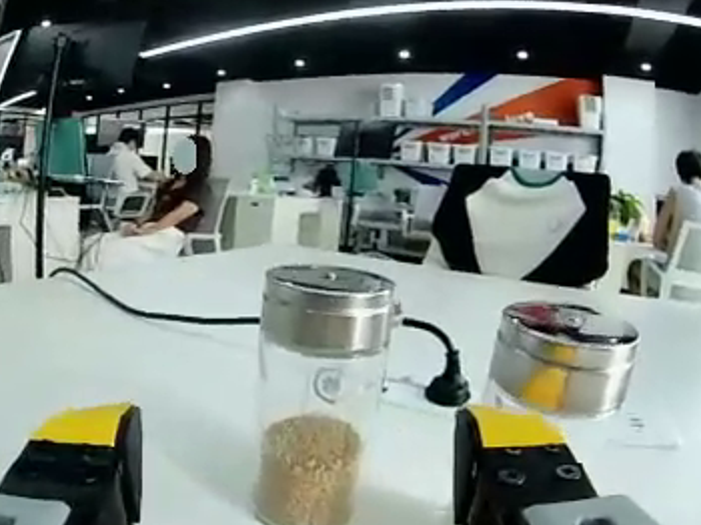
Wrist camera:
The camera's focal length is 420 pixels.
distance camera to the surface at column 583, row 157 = 407 centimeters
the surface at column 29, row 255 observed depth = 152 centimeters
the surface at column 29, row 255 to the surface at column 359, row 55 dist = 481 centimeters
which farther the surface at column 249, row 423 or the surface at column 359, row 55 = the surface at column 359, row 55
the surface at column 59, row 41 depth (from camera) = 127 centimeters
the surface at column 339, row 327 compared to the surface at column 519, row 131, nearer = the surface at column 339, row 327
